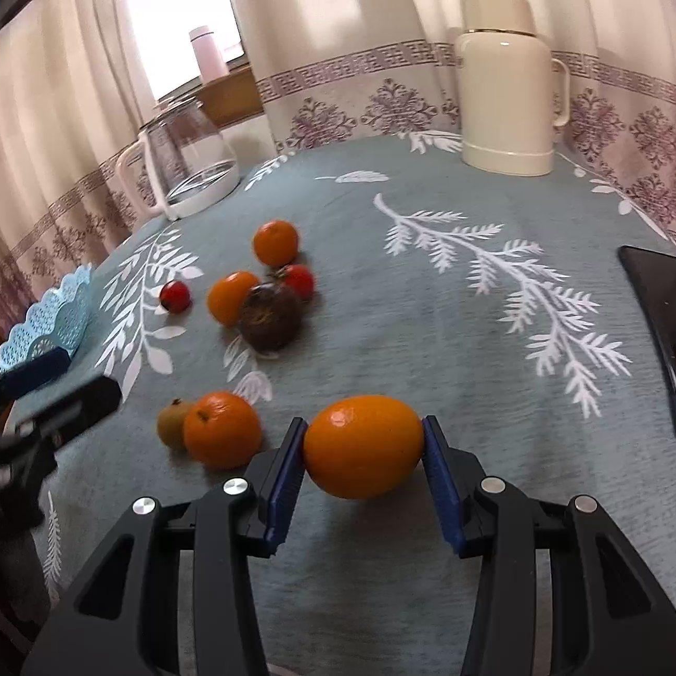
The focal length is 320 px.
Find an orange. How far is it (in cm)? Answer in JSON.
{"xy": [362, 444], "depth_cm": 9.9}
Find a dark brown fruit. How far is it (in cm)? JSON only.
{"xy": [270, 311], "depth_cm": 18.5}
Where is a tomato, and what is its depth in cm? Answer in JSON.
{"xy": [174, 297], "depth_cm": 23.9}
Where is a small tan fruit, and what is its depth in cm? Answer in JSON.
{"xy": [172, 416], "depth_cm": 14.8}
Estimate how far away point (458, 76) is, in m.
0.274
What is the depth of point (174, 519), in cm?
6.5
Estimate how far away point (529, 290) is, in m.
0.184
